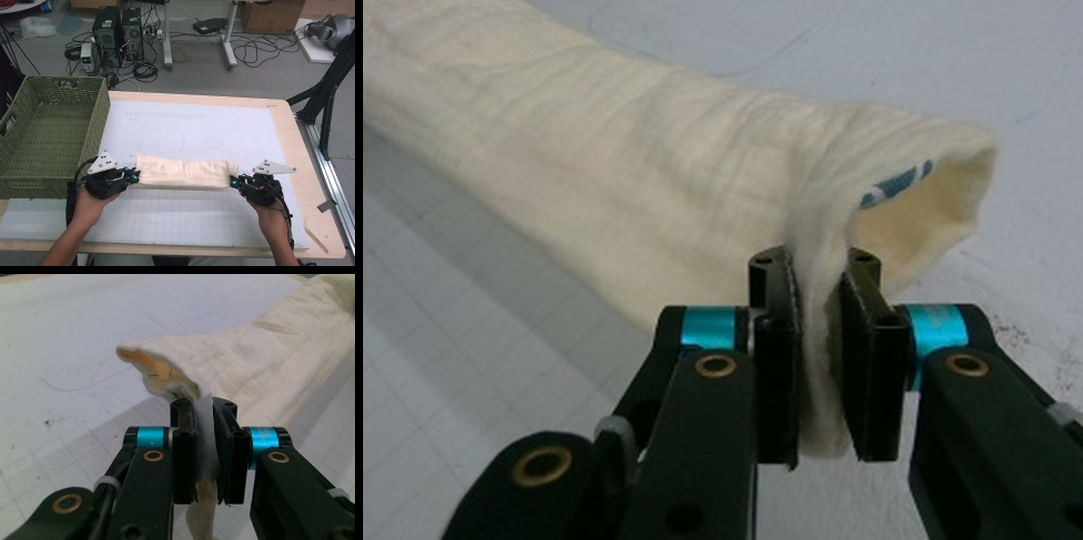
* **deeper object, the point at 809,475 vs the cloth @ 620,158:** The cloth @ 620,158
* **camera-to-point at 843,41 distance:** 26.6 centimeters
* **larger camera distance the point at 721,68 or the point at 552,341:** The point at 721,68
